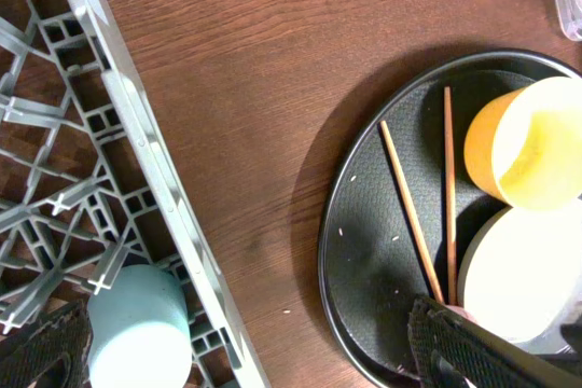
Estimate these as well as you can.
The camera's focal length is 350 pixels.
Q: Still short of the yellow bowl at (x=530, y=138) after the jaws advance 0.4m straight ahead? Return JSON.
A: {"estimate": false}
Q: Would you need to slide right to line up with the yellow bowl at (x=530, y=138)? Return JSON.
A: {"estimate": true}
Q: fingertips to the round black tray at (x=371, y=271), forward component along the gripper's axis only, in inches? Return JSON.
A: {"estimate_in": 8.1}
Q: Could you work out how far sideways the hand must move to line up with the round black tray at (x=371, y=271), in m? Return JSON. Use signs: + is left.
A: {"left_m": -0.116}
